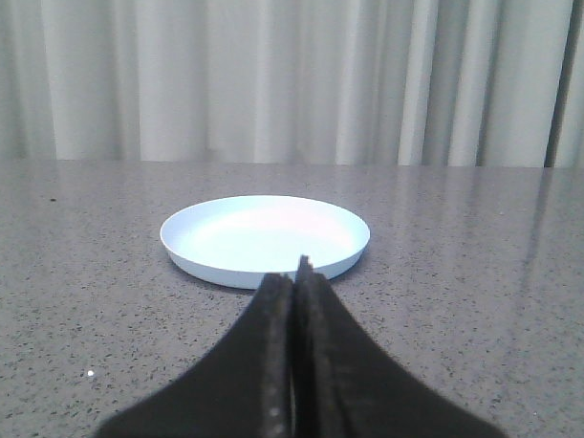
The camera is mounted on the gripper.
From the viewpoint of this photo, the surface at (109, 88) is 73.6 cm away.
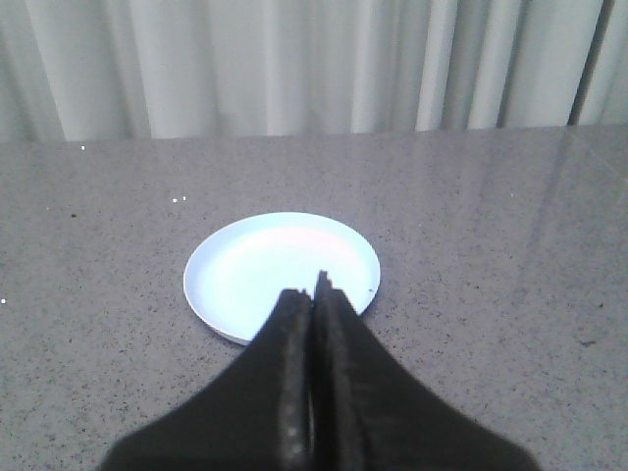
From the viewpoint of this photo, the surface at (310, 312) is 11.2 cm away.
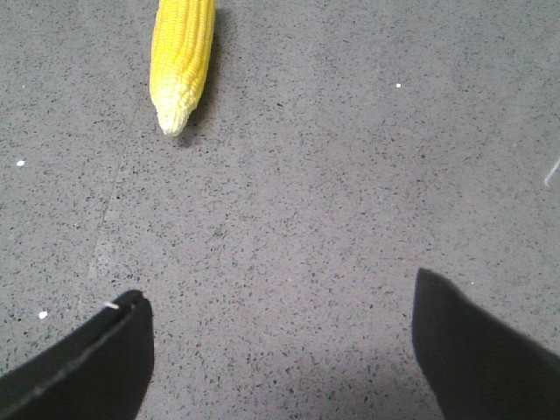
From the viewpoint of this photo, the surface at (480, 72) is 38.2 cm away.
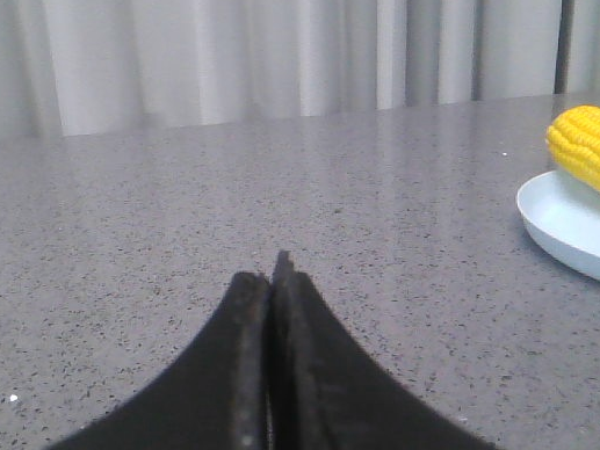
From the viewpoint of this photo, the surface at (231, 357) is 8.4 cm away.
